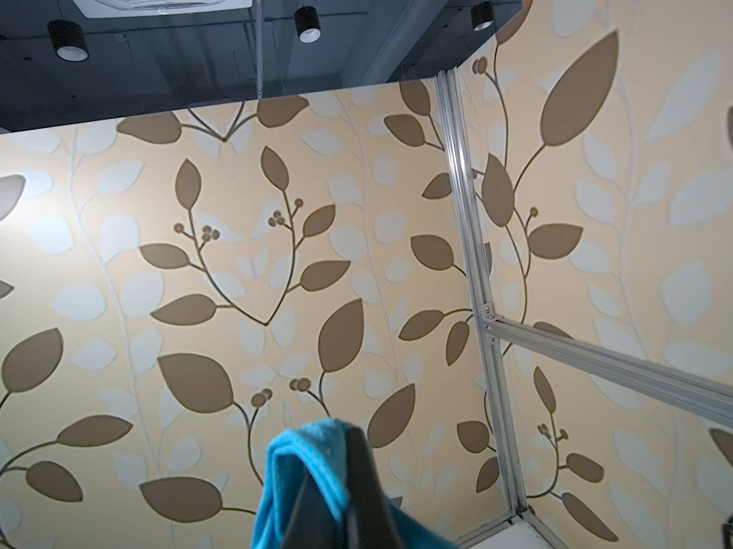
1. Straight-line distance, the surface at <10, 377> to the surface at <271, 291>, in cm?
about 45.3 centimetres
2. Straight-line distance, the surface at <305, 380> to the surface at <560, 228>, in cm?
about 53.3 centimetres
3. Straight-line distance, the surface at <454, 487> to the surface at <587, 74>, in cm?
about 80.9 centimetres
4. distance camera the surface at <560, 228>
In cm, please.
about 56.2 centimetres
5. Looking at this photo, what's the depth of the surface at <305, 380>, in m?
about 0.677 metres
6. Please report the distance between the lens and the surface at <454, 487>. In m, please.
about 0.811 metres
